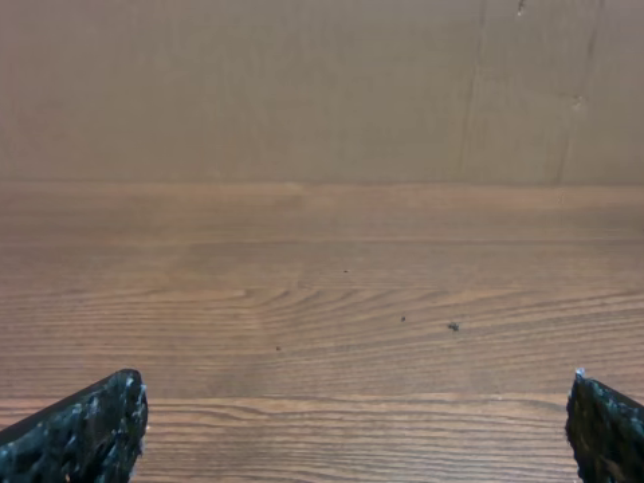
further back: the surface at (128, 266) or the surface at (395, 137):
The surface at (395, 137)
the cardboard wall at (334, 81) depth:
56.5 cm
the surface at (600, 212) distance to camera:
52.4 cm
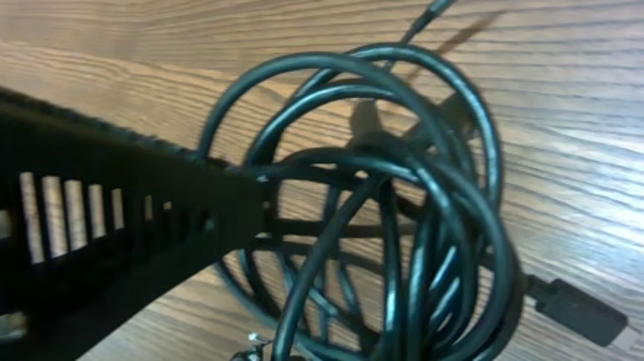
further back: the plug at (577, 310) or the surface at (283, 84):
The surface at (283, 84)
the surface at (210, 6) depth:
43.4 cm
the surface at (638, 323) distance to camera:
24.2 cm
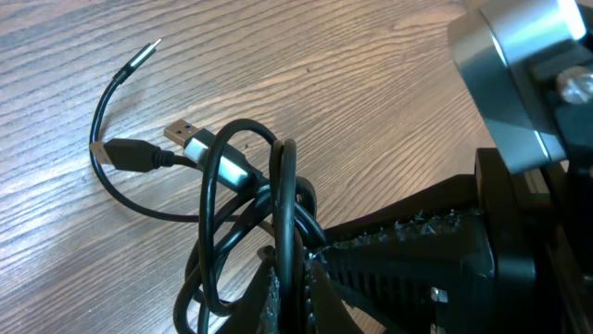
further back: the surface at (119, 306) or the surface at (443, 311):
The surface at (119, 306)
the surface at (236, 315) depth:
6.2 cm
the surface at (69, 237) distance to camera:
23.8 cm
